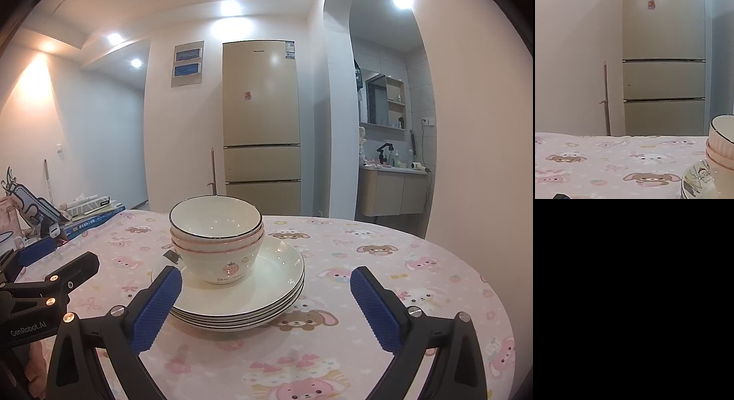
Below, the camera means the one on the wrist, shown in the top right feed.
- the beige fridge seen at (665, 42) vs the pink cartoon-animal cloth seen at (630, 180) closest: the pink cartoon-animal cloth
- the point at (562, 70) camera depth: 177 cm
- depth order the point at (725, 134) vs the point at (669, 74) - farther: the point at (669, 74)
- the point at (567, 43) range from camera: 175 cm
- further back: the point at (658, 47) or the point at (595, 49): the point at (595, 49)
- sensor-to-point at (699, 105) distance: 137 cm
